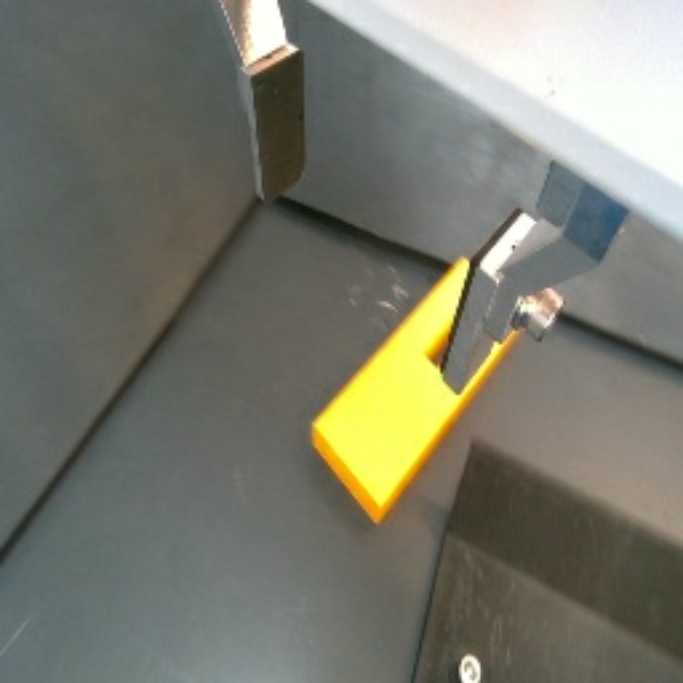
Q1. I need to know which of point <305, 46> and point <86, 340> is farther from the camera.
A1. Point <305, 46>

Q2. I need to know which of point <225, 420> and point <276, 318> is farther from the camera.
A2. Point <276, 318>

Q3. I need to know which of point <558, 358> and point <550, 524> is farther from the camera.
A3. Point <558, 358>

